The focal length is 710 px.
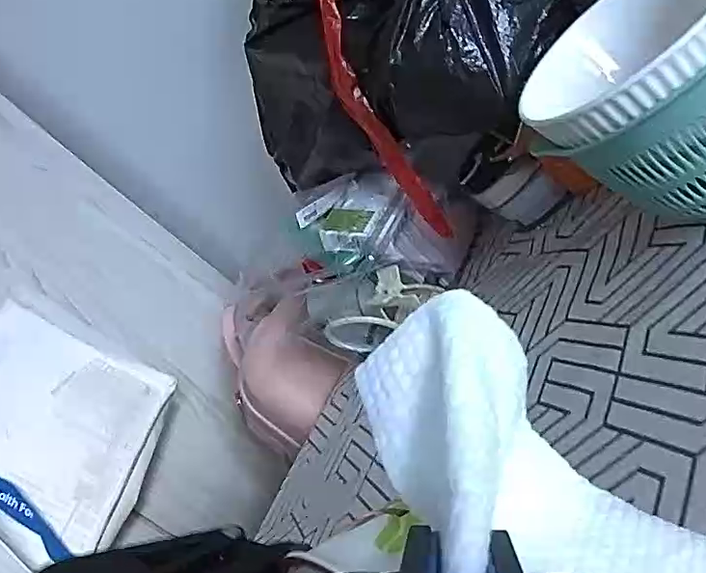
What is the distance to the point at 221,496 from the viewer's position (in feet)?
3.18

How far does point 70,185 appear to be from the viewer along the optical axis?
3.355ft

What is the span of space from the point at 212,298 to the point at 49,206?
28.7 cm

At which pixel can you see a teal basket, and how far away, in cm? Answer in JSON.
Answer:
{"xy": [681, 95], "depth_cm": 26.2}

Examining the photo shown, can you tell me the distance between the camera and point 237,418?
40.45 inches

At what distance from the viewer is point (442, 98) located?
18.87 inches

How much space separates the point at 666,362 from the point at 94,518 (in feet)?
2.32

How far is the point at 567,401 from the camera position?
34.2 cm

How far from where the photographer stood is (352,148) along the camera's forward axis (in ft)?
1.87

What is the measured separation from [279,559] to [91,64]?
2.799 ft

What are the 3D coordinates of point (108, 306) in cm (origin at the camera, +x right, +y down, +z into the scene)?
(-34.7, 2.1, 98.2)

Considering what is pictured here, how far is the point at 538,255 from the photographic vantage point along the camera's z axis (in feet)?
1.62

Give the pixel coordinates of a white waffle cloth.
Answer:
[459,403]

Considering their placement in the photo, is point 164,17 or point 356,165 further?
point 164,17

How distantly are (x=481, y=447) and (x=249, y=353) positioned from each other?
2.148 ft

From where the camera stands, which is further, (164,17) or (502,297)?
(164,17)

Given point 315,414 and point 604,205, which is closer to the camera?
point 604,205

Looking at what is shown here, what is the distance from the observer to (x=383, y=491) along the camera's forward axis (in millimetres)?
447

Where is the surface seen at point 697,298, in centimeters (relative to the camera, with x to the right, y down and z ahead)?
(15.6, 0.3, 30.2)
